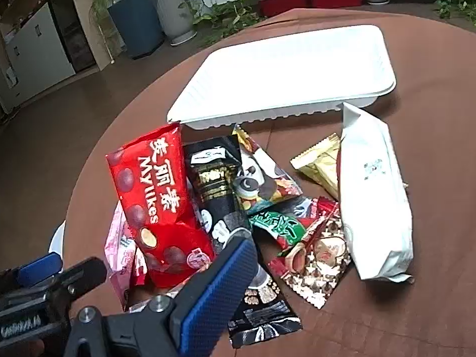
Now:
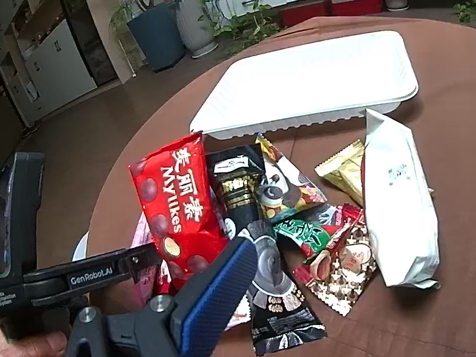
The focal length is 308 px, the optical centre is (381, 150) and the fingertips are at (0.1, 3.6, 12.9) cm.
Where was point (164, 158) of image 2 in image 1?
[142, 148]
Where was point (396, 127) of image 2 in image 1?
[373, 122]
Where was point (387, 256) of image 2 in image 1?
[361, 250]
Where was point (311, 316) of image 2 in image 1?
[286, 309]
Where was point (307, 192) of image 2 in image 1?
[283, 184]
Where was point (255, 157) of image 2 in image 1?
[231, 149]
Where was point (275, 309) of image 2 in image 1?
[250, 301]
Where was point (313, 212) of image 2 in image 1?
[288, 204]
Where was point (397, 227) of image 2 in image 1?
[372, 221]
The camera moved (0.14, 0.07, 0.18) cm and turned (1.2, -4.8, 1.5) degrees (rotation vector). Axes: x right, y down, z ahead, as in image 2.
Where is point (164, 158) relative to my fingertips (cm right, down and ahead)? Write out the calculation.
Same point in image 1: (142, 148)
Lens distortion: too large to triangulate
Depth ≈ 20.4 cm
Right of the camera ≈ -17.5 cm
Down from the camera ≈ 0.6 cm
From the fingertips = (right, down, depth) - fingertips = (-17.5, 0.6, 20.4) - (0.1, 3.6, 12.9) = (-17.6, -3.0, 7.5) cm
Between the fingers? no
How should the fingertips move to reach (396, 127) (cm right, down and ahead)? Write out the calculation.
Same point in image 1: (373, 122)
Lens distortion: small
Without the rotation = (373, 122) rotated by (-1.2, 4.8, -1.5) degrees = (398, 128)
Disparity in x = 398 - 396 = 2 px, too small to triangulate
Depth ≈ 25.7 cm
Right of the camera = (x - centre x) × depth / focal length = (396 - 381) × 25.7 / 308 = 1.3 cm
Down from the camera = (y - centre y) × depth / focal length = (127 - 150) × 25.7 / 308 = -1.9 cm
From the fingertips = (right, down, depth) - fingertips = (1.3, -1.9, 25.7) - (0.1, 3.6, 12.9) = (1.2, -5.5, 12.8) cm
Between the fingers? no
